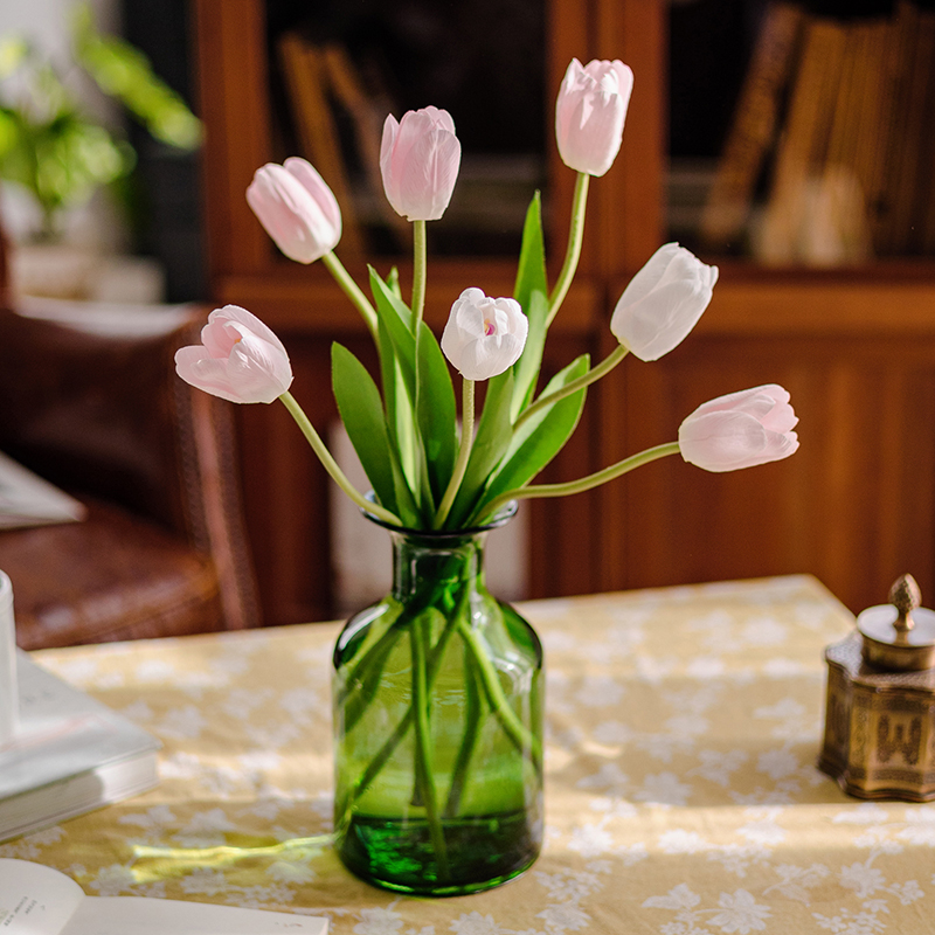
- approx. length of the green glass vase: 19 cm
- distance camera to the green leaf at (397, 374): 93 cm
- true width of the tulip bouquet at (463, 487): 31 cm
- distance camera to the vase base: 92 cm
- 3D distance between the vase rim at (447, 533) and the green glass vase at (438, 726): 10 cm
